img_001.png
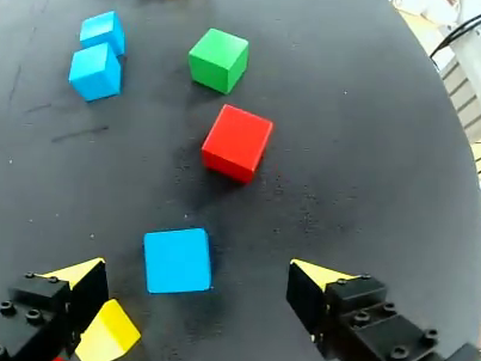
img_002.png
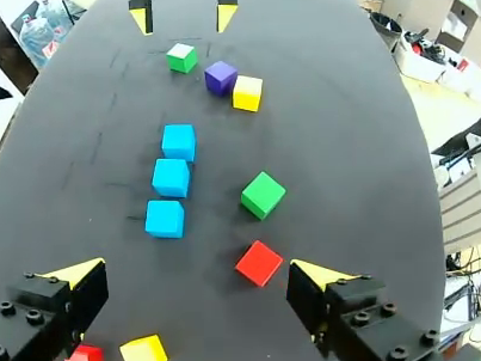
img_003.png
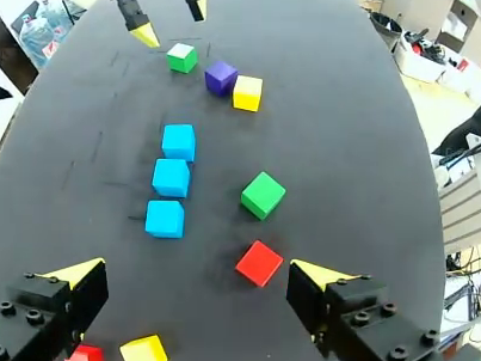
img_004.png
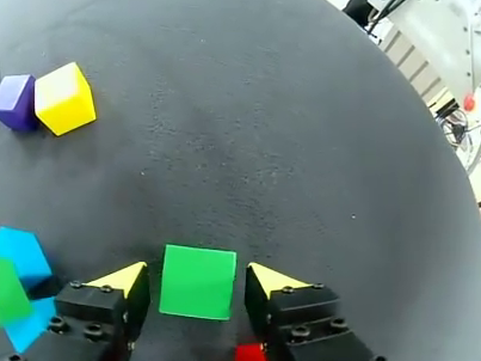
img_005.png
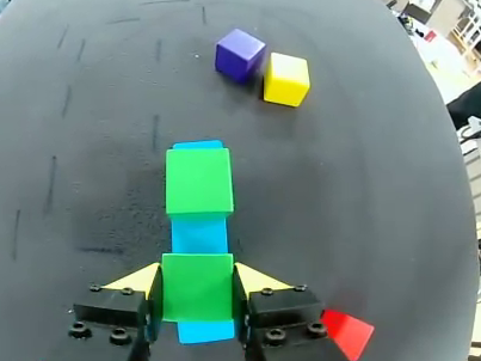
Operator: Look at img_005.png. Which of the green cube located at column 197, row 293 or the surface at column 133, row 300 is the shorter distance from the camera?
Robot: the surface at column 133, row 300
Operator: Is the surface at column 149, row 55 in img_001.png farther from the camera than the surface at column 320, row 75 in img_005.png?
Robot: no
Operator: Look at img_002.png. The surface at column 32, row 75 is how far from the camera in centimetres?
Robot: 138.2 cm
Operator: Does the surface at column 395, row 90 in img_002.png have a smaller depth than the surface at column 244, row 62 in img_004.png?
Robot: no
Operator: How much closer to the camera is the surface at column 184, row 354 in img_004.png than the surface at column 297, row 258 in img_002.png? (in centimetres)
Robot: 12.8 cm
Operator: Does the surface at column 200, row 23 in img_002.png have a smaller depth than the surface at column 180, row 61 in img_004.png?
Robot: no
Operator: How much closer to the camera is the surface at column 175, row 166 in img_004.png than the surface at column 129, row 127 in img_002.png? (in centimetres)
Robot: 15.4 cm
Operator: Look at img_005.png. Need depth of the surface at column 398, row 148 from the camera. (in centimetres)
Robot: 21.8 cm
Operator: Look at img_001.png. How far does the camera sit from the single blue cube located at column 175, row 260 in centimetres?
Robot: 11.3 cm
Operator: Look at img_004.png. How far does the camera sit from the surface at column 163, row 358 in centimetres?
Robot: 10.9 cm
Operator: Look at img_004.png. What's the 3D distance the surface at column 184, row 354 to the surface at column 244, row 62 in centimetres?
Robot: 19.3 cm
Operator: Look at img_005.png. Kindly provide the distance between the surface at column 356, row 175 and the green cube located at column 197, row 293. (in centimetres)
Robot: 16.2 cm
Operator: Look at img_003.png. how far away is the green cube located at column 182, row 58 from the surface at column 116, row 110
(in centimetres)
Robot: 11.7 cm
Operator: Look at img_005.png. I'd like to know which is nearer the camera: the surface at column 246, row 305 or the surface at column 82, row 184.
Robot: the surface at column 246, row 305
